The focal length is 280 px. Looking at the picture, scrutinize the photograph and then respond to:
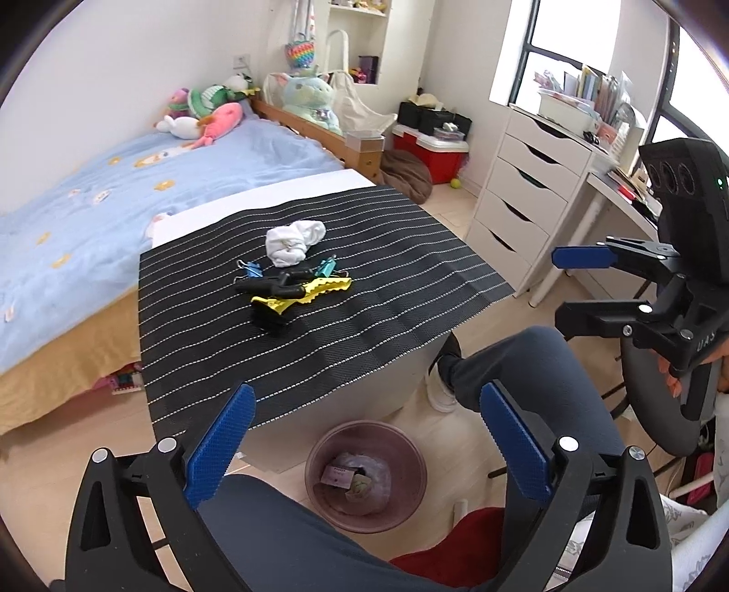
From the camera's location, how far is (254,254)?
314mm

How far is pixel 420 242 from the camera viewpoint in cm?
37.1

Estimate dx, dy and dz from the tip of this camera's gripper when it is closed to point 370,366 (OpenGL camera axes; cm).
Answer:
(0.2, -1.7, -11.3)

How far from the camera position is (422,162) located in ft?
4.771

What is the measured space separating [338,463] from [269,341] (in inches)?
18.02

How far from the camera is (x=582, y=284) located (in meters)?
1.210

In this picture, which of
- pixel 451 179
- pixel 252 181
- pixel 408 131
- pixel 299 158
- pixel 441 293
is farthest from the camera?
pixel 451 179

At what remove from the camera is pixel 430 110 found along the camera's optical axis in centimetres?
131.6

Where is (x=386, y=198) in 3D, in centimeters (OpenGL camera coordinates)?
(3.0, 18.4, -44.5)

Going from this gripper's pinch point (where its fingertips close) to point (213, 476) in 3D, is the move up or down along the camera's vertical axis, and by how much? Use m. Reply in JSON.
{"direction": "down", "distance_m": 0.018}

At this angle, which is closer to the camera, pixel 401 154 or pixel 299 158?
pixel 299 158

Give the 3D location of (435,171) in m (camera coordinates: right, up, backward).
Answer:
(0.400, 0.818, -1.503)

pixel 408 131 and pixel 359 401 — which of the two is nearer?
pixel 359 401

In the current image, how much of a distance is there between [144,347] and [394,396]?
47.5 cm

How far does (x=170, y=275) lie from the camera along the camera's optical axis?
0.284m

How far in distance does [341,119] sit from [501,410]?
155.1cm

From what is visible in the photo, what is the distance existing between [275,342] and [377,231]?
8.39 inches

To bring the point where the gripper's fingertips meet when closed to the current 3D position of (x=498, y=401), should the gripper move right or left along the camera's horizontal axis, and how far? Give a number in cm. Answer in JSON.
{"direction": "right", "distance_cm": 4.8}

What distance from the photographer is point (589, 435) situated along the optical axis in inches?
8.11

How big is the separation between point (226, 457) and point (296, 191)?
1.441ft

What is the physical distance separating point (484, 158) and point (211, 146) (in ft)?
4.852

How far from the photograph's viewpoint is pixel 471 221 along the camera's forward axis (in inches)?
43.26

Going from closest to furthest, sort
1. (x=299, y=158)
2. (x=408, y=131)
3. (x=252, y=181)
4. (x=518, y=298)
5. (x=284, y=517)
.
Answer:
(x=284, y=517) → (x=252, y=181) → (x=299, y=158) → (x=518, y=298) → (x=408, y=131)

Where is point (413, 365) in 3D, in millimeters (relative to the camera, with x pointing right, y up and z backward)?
(79, -100, -477)

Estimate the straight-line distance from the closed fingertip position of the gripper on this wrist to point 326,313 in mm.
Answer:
152

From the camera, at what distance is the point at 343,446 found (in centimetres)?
55.3

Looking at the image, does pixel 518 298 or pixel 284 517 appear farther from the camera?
pixel 518 298
